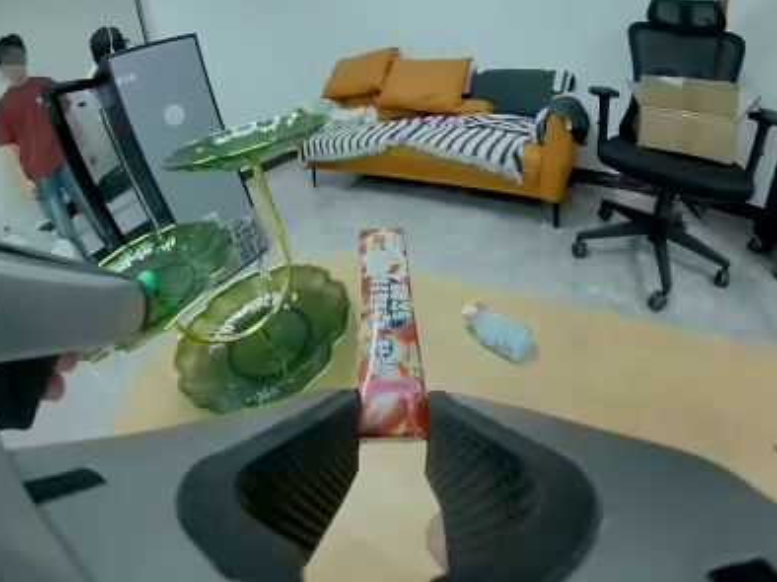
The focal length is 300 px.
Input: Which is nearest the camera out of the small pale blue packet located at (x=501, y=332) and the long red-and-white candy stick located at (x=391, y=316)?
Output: The long red-and-white candy stick
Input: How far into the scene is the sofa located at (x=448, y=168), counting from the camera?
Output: 141 cm
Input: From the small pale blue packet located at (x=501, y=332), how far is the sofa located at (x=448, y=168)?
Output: 119 cm
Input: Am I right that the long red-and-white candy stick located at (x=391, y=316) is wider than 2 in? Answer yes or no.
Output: No
